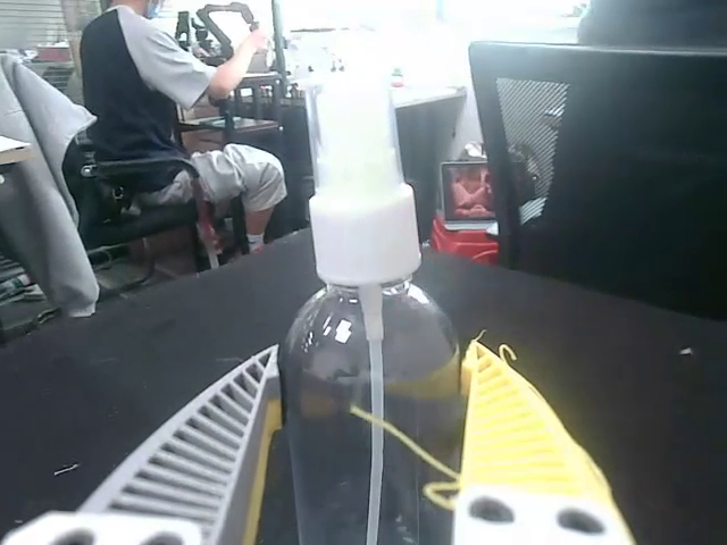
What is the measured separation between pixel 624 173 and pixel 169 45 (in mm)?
1235

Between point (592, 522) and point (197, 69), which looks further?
point (197, 69)

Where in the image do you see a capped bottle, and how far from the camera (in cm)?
(364,385), 11.0 cm

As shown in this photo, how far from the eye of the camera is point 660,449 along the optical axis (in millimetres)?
266

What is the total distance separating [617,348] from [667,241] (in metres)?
0.225

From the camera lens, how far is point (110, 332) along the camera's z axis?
378 mm

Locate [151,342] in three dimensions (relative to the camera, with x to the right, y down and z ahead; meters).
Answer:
(-0.139, 0.054, 0.364)

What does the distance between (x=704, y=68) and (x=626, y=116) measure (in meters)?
0.083

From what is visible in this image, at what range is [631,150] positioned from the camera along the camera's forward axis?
0.503 m

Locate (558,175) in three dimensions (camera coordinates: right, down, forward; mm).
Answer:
(242, -105, 604)

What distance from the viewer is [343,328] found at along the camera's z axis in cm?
11.3

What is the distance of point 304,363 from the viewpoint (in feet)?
0.381

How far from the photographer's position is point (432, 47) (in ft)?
6.999

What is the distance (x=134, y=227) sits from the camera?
1.469m

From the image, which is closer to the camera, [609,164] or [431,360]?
[431,360]

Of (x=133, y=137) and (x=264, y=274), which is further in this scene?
(x=133, y=137)

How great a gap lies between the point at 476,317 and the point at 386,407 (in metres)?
0.295

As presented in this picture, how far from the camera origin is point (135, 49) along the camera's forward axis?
53.31 inches
